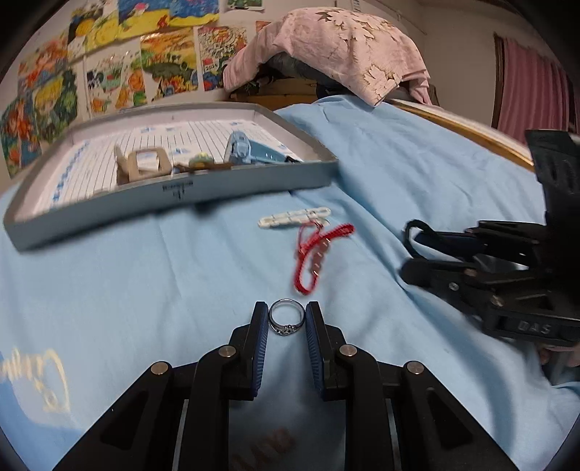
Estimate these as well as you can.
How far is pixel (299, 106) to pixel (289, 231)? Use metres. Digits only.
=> 0.360
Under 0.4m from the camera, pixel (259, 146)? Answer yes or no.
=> yes
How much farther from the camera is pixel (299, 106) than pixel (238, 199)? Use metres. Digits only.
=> 0.193
